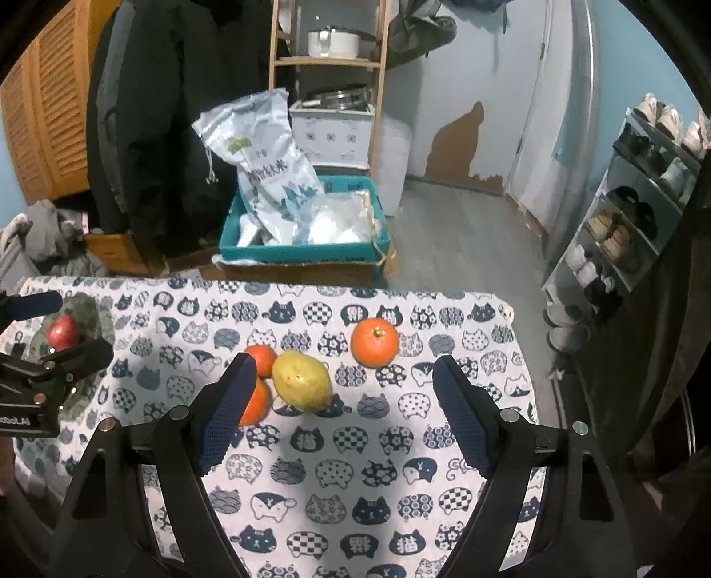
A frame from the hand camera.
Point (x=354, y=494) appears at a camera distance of 24.1 centimeters.
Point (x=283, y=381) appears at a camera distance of 28.4 centimeters.
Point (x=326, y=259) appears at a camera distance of 55.0 centimeters.
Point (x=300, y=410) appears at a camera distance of 31.3 centimeters.
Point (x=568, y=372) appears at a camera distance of 65.1 centimeters.
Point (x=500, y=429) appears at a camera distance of 6.7 centimeters.
